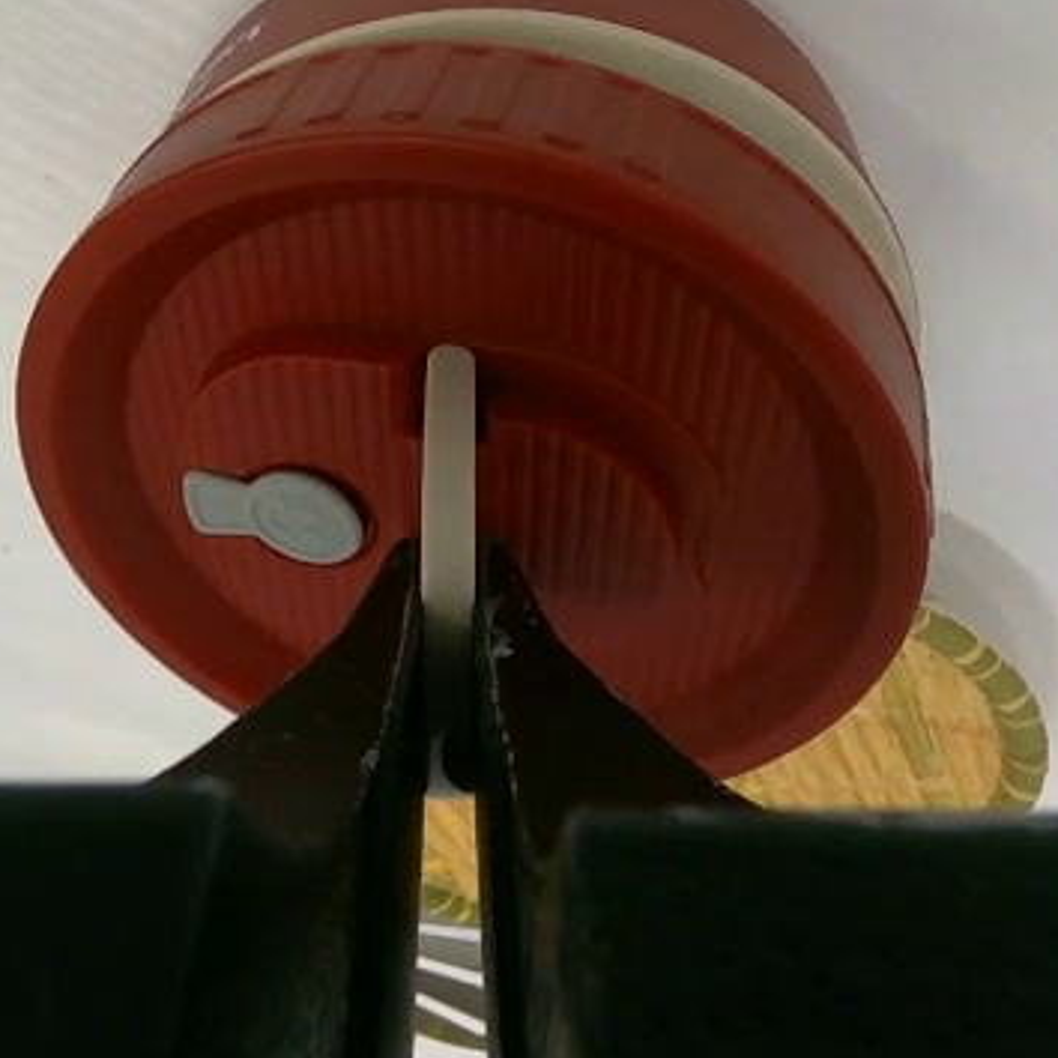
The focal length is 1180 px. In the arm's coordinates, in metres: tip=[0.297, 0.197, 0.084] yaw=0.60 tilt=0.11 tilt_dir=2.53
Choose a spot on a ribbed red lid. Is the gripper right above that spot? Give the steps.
Ribbed red lid: pixel (715, 398)
Going straight down, the gripper lands at: (467, 237)
Error right in the picture: about 0.030 m
Error up in the picture: about 0.027 m (measured parallel to the ground, though from here the point appears below the landing spot)
Picture right, in the arm's axes = (cos(yaw), sin(yaw)) = (cos(0.60), sin(0.60)) = (0.825, 0.565)
Picture up, in the arm's axes = (-sin(yaw), cos(yaw)) = (-0.565, 0.825)
Move = error right * picture right + error up * picture up = 0.030 * (0.825, 0.565) + 0.027 * (-0.565, 0.825) = (0.009, 0.039) m
New position = tip + move = (0.297, 0.197) + (0.009, 0.039) = (0.306, 0.236) m
Distance to move = sqrt(0.009^2 + 0.039^2) = 0.040 m
Lined up (within 0.02 m)? 0.040 >= 0.02, so no
